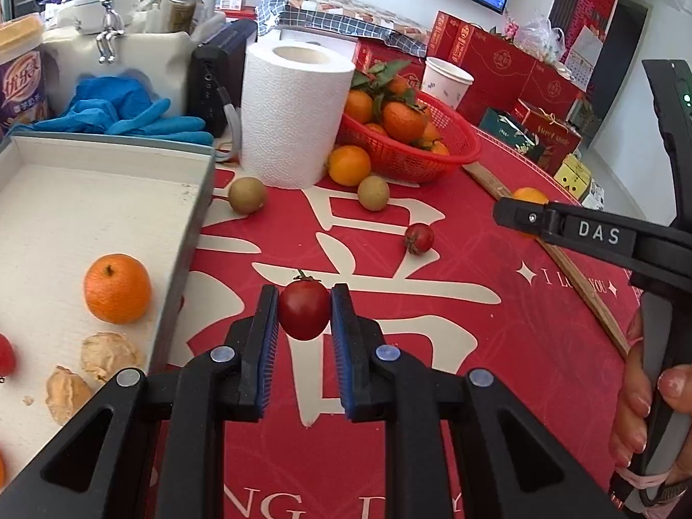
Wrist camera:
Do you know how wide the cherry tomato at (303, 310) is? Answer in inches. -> The real width of the cherry tomato at (303, 310) is roughly 0.8 inches.
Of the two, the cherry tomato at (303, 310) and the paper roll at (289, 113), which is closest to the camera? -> Looking at the cherry tomato at (303, 310) and the paper roll at (289, 113), the camera sits closer to the cherry tomato.
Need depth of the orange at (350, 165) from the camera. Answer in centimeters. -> The orange at (350, 165) appears at a camera distance of 24.2 centimeters.
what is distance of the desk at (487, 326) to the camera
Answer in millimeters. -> The camera sees the desk at (487, 326) at a depth of 184 millimeters.
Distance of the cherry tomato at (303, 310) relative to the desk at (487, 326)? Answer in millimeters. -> distance from the desk at (487, 326) to the cherry tomato at (303, 310) is roughly 160 millimeters
